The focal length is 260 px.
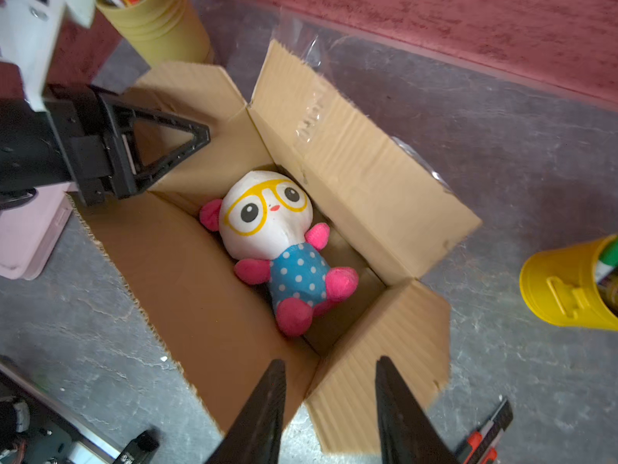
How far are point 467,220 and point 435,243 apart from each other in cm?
2.7

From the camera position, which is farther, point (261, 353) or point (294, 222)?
point (294, 222)

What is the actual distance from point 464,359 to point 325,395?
236mm

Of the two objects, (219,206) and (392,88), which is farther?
(392,88)

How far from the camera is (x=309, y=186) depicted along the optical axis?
0.306 meters

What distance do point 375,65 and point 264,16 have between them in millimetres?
247

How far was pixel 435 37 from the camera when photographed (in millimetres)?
436

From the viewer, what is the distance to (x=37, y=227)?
459 mm

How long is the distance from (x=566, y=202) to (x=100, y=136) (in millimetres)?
542

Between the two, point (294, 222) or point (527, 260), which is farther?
point (527, 260)

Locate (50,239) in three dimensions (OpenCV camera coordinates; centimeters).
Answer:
(-42.1, 1.0, 45.9)

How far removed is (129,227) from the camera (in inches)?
9.09

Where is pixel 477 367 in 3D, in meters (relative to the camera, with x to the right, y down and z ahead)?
(0.218, 0.164, 0.327)

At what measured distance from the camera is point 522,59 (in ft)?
1.305

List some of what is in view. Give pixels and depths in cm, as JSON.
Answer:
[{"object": "plush doll", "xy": [265, 217], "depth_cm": 31.0}, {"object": "express box", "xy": [184, 273], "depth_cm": 24.0}]

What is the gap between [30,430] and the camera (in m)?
0.384

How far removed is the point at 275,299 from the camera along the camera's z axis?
31.2cm

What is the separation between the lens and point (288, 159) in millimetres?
290
